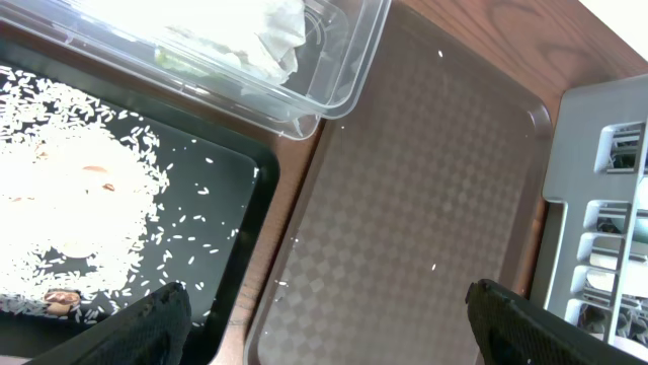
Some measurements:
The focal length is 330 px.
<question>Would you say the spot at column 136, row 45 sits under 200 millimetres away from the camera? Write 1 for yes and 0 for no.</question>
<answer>0</answer>
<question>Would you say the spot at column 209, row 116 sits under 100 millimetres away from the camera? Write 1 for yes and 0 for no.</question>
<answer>0</answer>
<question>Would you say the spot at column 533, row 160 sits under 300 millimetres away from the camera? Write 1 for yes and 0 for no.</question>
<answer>0</answer>
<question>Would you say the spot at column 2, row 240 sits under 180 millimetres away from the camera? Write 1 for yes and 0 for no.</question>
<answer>0</answer>
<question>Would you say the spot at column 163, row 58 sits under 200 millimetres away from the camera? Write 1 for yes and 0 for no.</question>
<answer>0</answer>
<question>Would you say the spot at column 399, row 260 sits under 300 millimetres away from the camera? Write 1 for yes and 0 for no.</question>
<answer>0</answer>
